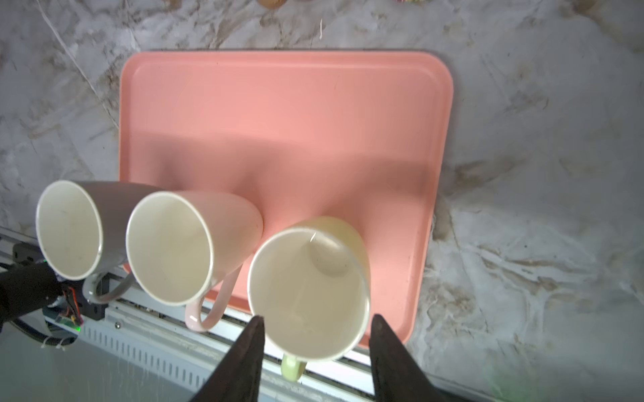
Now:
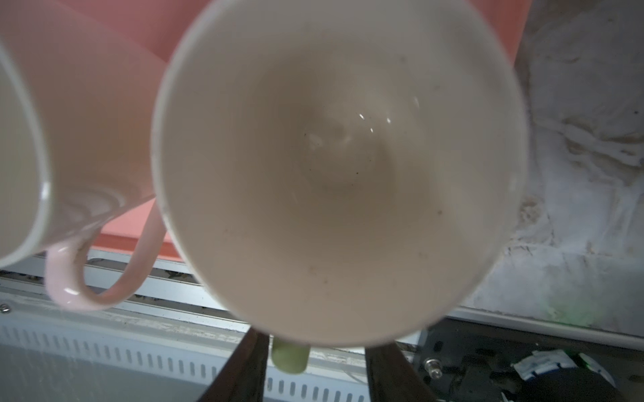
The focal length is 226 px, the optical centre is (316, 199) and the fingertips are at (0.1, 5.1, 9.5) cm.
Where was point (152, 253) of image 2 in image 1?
[224, 302]
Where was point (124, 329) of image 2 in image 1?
[185, 352]
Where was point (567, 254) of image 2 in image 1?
[500, 341]
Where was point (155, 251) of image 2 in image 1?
[226, 301]
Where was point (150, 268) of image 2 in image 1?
[223, 311]
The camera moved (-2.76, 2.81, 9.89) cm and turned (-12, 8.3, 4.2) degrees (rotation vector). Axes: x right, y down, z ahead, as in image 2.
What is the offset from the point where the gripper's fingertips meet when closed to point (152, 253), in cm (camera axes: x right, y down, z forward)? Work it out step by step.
Match in image 1: (224, 302)
Lens distortion: small
Without the rotation = (224, 302) rotated by (12, -8.3, -4.2) degrees = (198, 261)
Disparity in x = 198 - 152 = 46 px
Pixels from centre = 198 - 316 = -118 px
Depth = (focal length * move right - pixels from centre * move ahead) / disparity = (226 * (-2.76) - (-118) * 9.89) / 46 = (-623.76 - (-1167.02)) / 46 = 543.26 / 46 = 11.8 cm
Right of the camera ~ -8.6 cm
Down from the camera ~ 2.7 cm
From the fingertips = (right, down, depth) - fingertips = (-8.6, 2.7, 11.8) - (0.1, 5.1, 9.5) = (-8.7, -2.4, 2.3) cm
Would closing now pinch that exact spot? no
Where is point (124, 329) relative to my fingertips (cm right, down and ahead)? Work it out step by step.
Match in image 1: (185, 352)
Lens distortion: small
Without the rotation = (185, 352) rotated by (12, -8.3, -4.2) degrees = (166, 310)
Disparity in x = 166 - 124 = 42 px
Pixels from centre = 166 - 316 = -150 px
Depth = (focal length * move right - pixels from centre * move ahead) / disparity = (226 * (-2.76) - (-150) * 9.89) / 42 = (-623.76 - (-1483.5)) / 42 = 859.74 / 42 = 20.5 cm
Right of the camera ~ -17.5 cm
Down from the camera ~ 11.1 cm
From the fingertips = (right, down, depth) - fingertips = (-17.5, 11.1, 20.5) - (0.1, 5.1, 9.5) = (-17.6, 6.0, 11.0) cm
Would closing now pinch that exact spot? no
